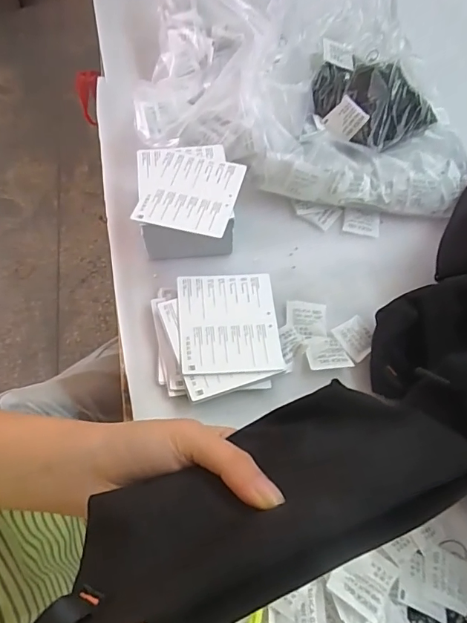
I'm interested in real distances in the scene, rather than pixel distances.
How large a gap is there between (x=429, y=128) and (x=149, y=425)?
1.700ft

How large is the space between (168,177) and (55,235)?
3.749ft

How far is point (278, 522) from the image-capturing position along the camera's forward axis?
0.211 metres

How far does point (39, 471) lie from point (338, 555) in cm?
16.8

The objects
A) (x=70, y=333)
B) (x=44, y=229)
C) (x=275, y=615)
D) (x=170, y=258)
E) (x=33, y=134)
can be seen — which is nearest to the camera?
(x=275, y=615)

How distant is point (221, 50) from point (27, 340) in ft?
3.175

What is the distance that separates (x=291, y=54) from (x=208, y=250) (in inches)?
9.11

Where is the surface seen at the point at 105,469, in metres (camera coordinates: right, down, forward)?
(-0.071, 0.087, 0.252)

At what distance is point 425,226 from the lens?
538mm

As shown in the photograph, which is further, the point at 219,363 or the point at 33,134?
the point at 33,134

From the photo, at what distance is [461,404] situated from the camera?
1.061 ft

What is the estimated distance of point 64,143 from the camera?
5.753ft

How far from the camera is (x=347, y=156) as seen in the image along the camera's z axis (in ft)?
1.723

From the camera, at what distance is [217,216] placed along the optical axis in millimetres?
441

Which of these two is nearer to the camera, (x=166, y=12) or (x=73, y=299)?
(x=166, y=12)

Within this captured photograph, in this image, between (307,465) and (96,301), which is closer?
(307,465)

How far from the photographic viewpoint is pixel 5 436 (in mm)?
272

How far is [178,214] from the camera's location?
1.449ft

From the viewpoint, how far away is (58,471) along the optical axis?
25.9 centimetres

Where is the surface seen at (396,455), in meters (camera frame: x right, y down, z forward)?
(0.075, 0.067, 0.223)

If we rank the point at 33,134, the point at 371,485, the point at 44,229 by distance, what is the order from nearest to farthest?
the point at 371,485 → the point at 44,229 → the point at 33,134

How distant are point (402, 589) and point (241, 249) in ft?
1.069

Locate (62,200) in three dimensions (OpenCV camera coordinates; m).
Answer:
(-0.581, -0.379, 1.540)
